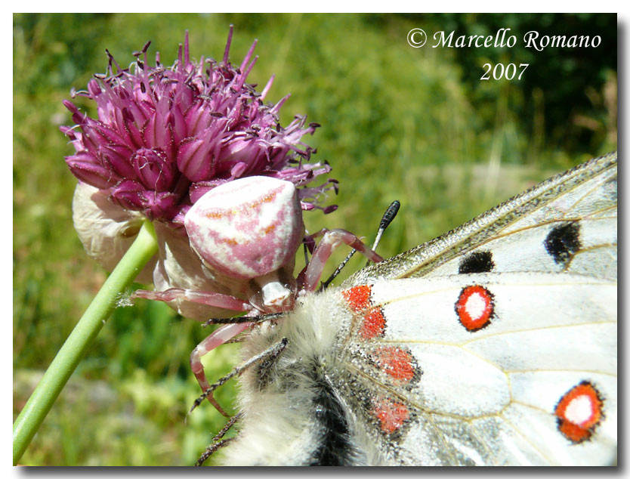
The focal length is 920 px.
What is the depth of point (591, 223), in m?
0.07
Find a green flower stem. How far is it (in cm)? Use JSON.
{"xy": [81, 341], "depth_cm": 6.3}
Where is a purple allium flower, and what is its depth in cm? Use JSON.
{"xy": [177, 160], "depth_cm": 6.7}
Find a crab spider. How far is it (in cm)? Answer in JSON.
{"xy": [251, 254], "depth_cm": 6.3}
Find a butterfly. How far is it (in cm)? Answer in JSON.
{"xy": [452, 347], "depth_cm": 6.6}
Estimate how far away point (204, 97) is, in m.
0.07
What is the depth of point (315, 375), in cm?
6.7
